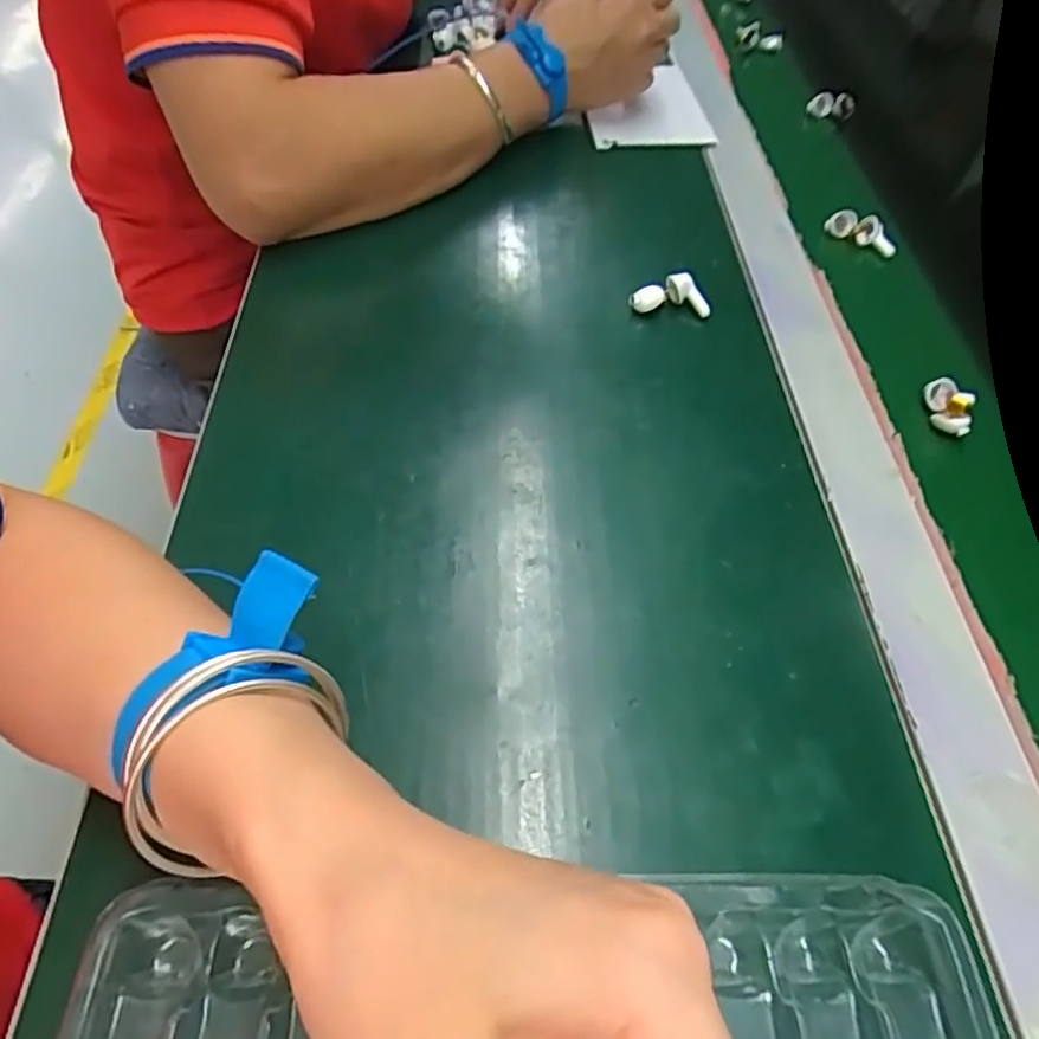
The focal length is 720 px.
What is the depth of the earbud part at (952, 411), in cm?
38.7
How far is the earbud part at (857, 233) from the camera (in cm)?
48.6
